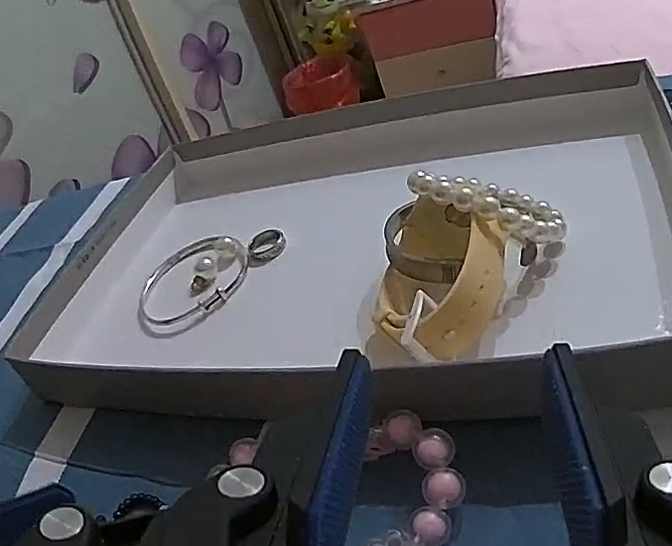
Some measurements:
When point 113,260 and point 195,73 are compared by distance to the camera, the closer is point 113,260.
The 3D distance between point 641,544 and point 205,177 comes to 399 millimetres.
The range from the camera to point 205,177 is 429 millimetres.
